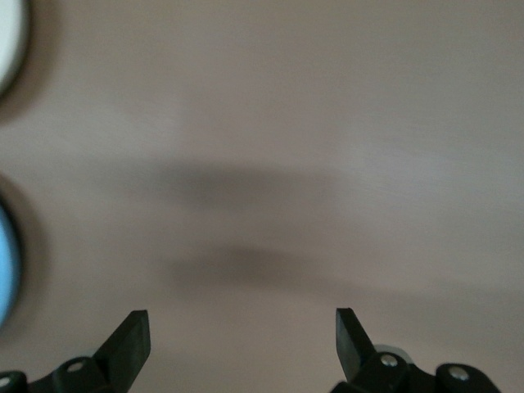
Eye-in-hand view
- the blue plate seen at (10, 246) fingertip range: 0.268 m
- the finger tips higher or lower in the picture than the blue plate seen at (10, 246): lower
